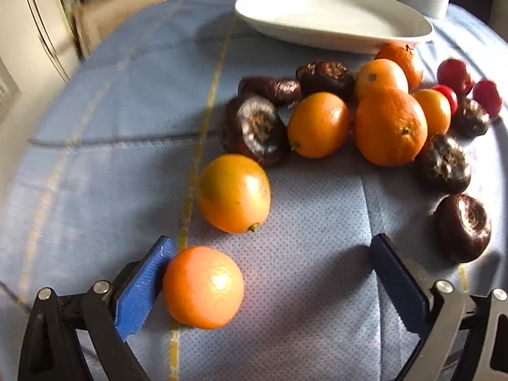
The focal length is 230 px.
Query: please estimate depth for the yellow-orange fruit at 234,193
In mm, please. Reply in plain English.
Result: From the lens, the yellow-orange fruit at 234,193 is about 98 millimeters away.
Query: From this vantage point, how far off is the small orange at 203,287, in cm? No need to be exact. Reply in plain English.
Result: The small orange at 203,287 has a depth from the camera of 8 centimeters.
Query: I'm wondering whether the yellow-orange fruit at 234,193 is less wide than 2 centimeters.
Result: no
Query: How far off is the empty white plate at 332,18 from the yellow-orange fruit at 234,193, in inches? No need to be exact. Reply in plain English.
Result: The empty white plate at 332,18 lies at a distance from the yellow-orange fruit at 234,193 of about 12 inches.
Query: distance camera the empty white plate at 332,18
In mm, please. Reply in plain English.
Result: The depth of the empty white plate at 332,18 is 263 millimeters.
